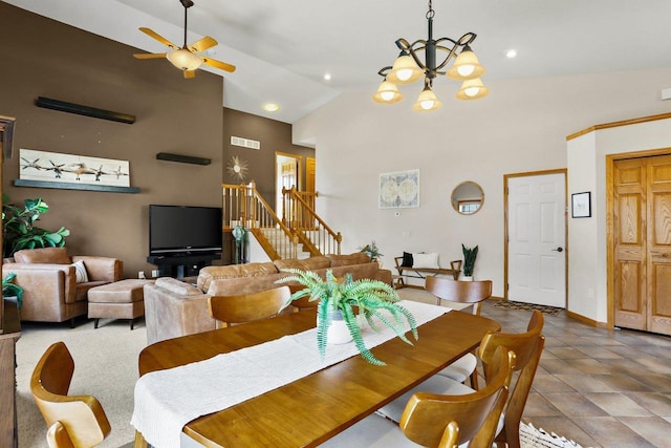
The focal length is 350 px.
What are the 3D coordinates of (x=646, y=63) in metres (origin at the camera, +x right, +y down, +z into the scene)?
(3.93, -2.03, 4.41)

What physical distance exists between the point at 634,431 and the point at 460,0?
3.94m

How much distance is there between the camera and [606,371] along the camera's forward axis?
298cm

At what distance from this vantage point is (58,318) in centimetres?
404

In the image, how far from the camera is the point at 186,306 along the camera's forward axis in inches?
103

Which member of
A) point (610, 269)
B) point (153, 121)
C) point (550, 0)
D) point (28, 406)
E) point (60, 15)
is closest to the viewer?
point (28, 406)

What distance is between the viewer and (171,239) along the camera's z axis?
620 centimetres

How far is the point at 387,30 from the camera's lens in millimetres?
4582

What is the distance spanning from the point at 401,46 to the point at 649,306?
4.13m

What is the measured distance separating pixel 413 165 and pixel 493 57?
251 centimetres

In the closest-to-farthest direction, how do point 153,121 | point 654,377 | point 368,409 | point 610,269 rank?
point 368,409 → point 654,377 → point 610,269 → point 153,121

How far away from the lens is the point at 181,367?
119cm

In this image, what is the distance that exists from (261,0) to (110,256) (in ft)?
14.8

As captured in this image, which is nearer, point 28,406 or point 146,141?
point 28,406

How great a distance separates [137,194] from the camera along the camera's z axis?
237 inches

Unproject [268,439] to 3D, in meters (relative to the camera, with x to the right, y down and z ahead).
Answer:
(-0.16, 0.50, 0.82)

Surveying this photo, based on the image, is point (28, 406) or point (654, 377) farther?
point (654, 377)

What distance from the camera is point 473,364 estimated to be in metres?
1.80

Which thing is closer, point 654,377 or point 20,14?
point 654,377

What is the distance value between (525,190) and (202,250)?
225 inches

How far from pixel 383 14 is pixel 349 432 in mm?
4425

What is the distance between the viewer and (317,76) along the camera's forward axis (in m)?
6.92

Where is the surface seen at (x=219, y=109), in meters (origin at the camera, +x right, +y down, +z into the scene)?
(-2.35, -2.32, 7.06)
